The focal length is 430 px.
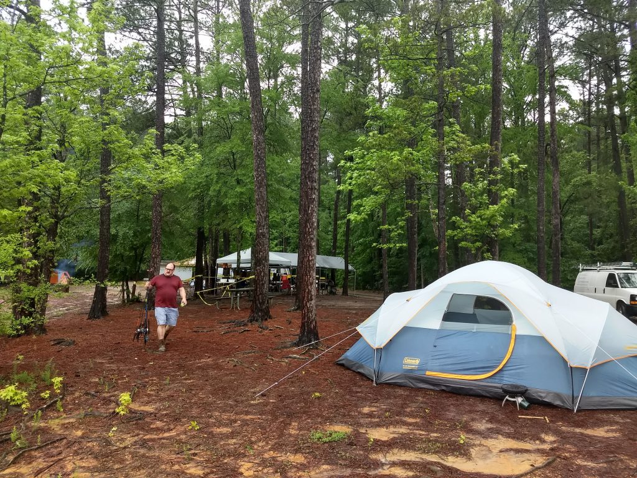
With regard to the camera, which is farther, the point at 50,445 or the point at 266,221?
the point at 266,221

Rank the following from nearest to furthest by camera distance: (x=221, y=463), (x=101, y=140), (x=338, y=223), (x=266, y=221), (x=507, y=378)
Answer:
1. (x=221, y=463)
2. (x=507, y=378)
3. (x=101, y=140)
4. (x=266, y=221)
5. (x=338, y=223)

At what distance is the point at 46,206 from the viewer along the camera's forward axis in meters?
8.65

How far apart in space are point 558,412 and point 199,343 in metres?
6.80

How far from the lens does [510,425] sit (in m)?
4.89

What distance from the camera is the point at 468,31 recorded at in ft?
41.2

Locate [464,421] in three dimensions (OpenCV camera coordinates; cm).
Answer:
(170, 211, 495)

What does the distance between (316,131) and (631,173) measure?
797 inches

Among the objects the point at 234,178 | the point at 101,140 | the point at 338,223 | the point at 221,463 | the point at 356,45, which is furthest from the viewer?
the point at 338,223

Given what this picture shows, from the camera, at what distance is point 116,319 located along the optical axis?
13156mm

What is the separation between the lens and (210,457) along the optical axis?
392cm

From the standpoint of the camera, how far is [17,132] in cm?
700

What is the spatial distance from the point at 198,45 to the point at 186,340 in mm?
14645

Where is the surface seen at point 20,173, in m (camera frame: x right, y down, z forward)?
(-4.18, -0.91, 6.00)

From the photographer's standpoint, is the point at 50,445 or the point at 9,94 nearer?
the point at 50,445

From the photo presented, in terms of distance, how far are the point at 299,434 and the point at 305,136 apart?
9.28 metres

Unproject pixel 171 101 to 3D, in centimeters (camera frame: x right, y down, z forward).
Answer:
(-613, -574, 1781)

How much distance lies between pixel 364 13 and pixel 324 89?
464cm

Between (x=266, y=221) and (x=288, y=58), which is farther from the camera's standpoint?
(x=288, y=58)

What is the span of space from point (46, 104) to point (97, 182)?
74.1 inches

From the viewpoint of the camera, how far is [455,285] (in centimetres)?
678

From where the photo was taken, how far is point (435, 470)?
3.70 m

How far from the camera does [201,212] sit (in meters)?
16.9
